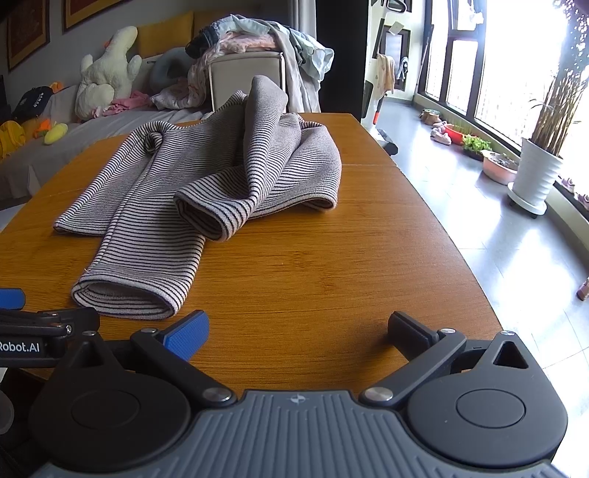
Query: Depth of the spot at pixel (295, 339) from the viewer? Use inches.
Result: From the lens, the spot at pixel (295, 339) is about 5.9 inches away.
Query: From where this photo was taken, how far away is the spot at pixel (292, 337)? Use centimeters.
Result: Measured from the camera, the spot at pixel (292, 337) is 15.1 centimeters away.
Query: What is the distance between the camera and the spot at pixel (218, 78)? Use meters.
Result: Looking through the camera, the spot at pixel (218, 78) is about 0.741 meters away.
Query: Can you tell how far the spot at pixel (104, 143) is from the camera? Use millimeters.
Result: The spot at pixel (104, 143) appears at a camera distance of 461 millimeters.
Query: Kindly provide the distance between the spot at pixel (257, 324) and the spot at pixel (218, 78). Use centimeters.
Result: The spot at pixel (257, 324) and the spot at pixel (218, 78) sit about 86.9 centimeters from each other.
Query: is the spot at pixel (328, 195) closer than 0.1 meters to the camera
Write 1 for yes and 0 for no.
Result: 0
